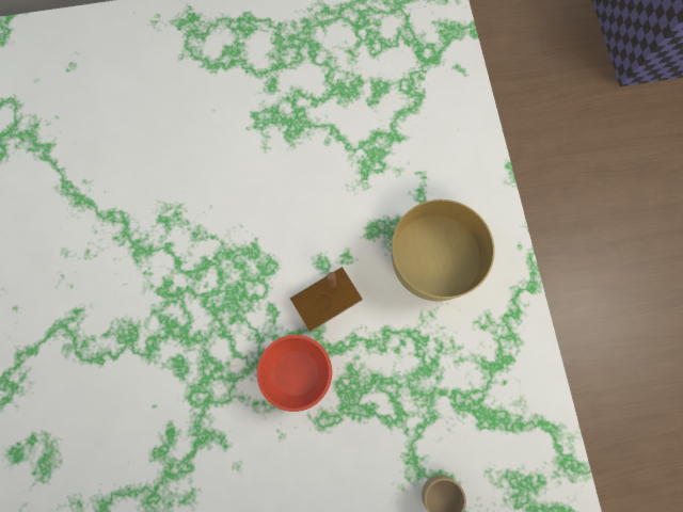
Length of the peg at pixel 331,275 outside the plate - 5 cm
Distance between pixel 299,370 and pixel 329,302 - 8 cm
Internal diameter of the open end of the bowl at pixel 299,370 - 7 cm
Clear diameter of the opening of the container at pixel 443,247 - 11 cm
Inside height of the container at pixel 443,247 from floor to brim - 4 cm
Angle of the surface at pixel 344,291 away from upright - 90 degrees
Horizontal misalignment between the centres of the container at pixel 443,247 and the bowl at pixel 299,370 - 21 cm
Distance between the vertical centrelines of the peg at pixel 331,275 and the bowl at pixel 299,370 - 11 cm
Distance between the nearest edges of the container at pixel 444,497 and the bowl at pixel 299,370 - 14 cm
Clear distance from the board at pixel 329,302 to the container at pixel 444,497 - 20 cm
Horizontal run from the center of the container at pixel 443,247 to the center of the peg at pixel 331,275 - 13 cm
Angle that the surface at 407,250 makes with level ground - 0 degrees
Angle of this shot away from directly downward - 14 degrees
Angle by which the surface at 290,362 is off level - 0 degrees
